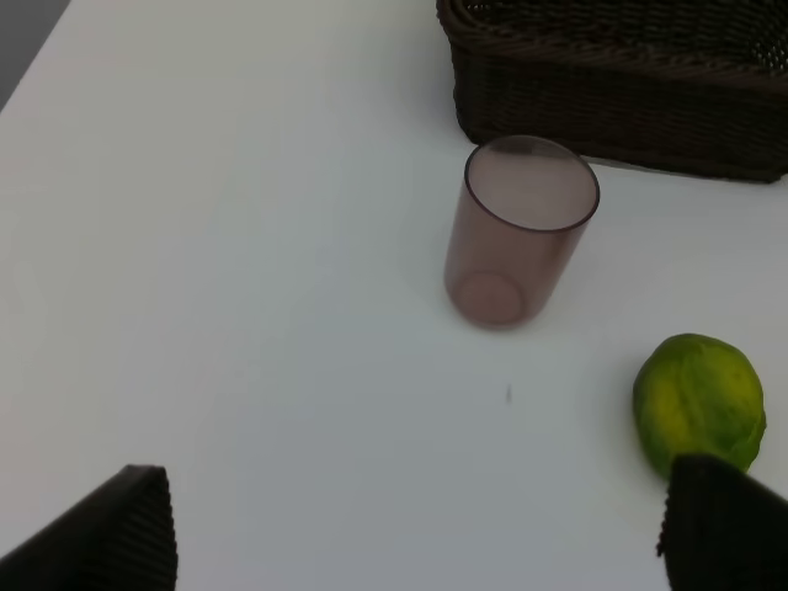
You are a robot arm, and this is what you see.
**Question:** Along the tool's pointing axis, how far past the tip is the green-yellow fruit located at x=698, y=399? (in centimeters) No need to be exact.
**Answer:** ~21 cm

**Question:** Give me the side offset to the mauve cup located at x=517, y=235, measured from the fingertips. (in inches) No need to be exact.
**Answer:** 2 in to the right

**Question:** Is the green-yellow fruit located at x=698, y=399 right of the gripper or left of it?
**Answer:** right

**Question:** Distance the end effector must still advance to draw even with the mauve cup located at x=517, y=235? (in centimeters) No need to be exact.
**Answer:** ~24 cm

